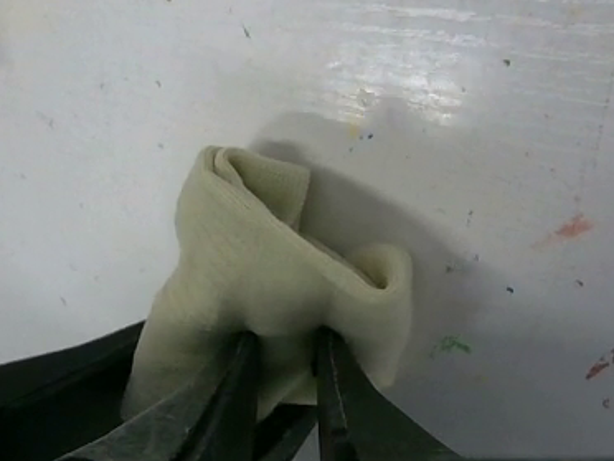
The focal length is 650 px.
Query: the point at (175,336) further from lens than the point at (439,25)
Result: Yes
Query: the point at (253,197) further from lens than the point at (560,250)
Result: Yes
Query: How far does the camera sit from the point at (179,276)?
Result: Approx. 146 millimeters
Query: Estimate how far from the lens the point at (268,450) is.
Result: Approx. 149 millimeters
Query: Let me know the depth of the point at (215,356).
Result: Approx. 137 millimeters
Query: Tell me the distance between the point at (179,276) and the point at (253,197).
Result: Approx. 26 millimeters
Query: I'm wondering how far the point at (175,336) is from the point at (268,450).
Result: Approx. 34 millimeters
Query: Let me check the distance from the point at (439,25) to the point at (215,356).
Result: Approx. 79 millimeters
